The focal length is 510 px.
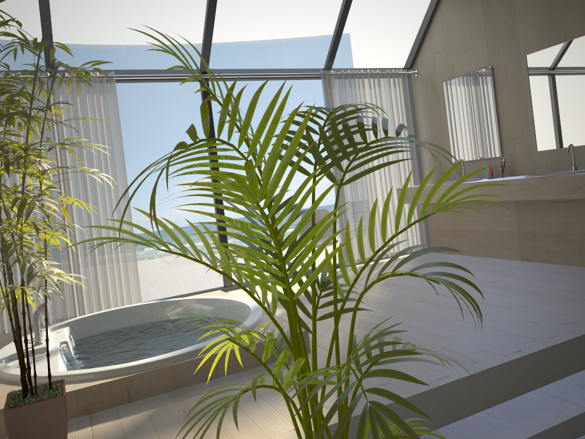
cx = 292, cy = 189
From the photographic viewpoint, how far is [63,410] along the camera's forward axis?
1.85 meters

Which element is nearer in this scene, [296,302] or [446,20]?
[296,302]

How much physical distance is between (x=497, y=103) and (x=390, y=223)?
1.66 meters

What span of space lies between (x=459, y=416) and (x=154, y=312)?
2479 mm

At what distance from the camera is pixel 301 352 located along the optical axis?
1.24 metres

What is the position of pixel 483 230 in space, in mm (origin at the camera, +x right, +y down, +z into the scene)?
(1891, 406, 5019)

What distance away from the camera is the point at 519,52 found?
180 inches

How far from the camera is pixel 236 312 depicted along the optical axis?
11.9ft

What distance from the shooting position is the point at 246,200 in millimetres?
872

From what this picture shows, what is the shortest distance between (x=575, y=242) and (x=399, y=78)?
259 cm

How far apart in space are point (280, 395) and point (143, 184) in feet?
42.9

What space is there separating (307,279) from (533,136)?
4124mm

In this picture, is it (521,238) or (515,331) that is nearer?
(515,331)

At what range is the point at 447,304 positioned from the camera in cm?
345

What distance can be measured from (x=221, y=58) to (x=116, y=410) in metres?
14.0

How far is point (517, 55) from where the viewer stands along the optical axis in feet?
15.1

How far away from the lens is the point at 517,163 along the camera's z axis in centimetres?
472

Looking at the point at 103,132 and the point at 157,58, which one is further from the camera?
the point at 157,58

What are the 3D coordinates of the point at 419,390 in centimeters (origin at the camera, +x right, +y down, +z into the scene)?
(54, 86, 216)

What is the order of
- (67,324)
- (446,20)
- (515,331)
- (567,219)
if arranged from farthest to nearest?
(446,20) → (567,219) → (67,324) → (515,331)

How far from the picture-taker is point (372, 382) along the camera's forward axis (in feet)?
7.53

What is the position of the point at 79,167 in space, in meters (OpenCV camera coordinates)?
(-1.81, -0.19, 4.30)

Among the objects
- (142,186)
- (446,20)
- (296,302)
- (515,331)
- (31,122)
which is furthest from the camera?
(142,186)
